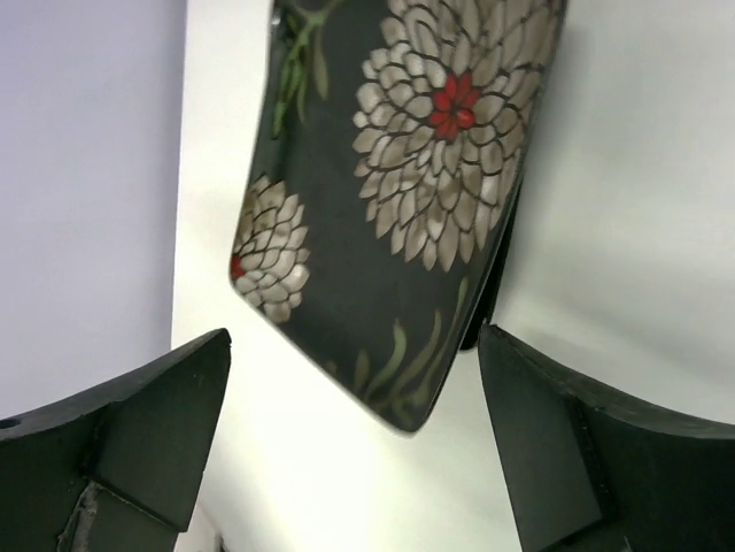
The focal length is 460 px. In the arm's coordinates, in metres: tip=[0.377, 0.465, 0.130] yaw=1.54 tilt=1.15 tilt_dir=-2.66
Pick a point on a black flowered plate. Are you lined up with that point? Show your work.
Black flowered plate: pixel (399, 104)
Spot straight below the gripper: (453, 329)
Gap right in the picture: about -0.033 m
Gap up in the picture: about 0.106 m
Picture right, in the arm's axes = (cos(yaw), sin(yaw)) = (cos(1.54), sin(1.54)) = (0.031, 1.000)
Picture up, in the arm's axes = (-sin(yaw), cos(yaw)) = (-1.000, 0.031)
Move = gap right * picture right + gap up * picture up = -0.033 * (0.031, 1.000) + 0.106 * (-1.000, 0.031) = (-0.107, -0.030) m
Goal = tip + move = (0.377, 0.465) + (-0.107, -0.030) = (0.270, 0.435) m
Length of the move = sqrt((-0.107)^2 + (-0.030)^2) = 0.111 m
Lined up (within 0.02 m)? 0.111 >= 0.02, so no
